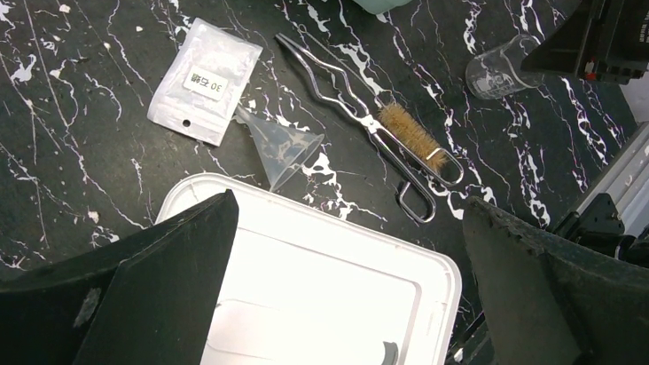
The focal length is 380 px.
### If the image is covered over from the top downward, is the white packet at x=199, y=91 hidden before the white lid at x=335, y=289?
Yes

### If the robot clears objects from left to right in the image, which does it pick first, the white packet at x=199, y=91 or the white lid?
The white packet

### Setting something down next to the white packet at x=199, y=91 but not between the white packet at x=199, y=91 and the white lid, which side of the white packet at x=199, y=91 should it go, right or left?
Left

